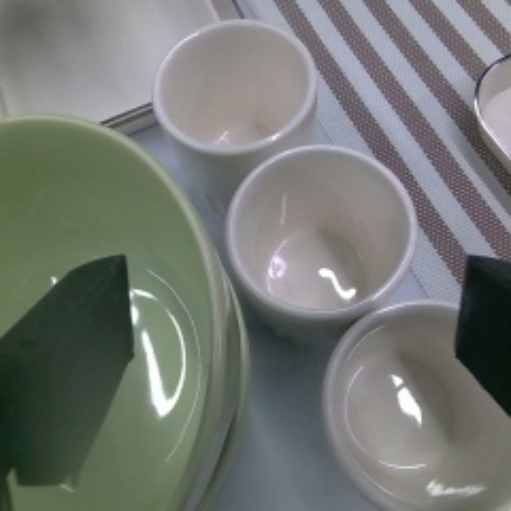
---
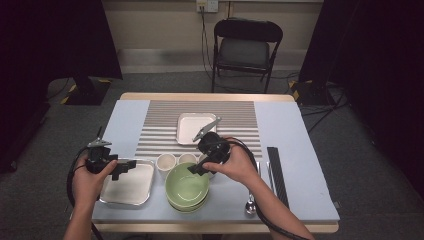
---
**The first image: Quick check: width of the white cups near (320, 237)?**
About 0.063 m across.

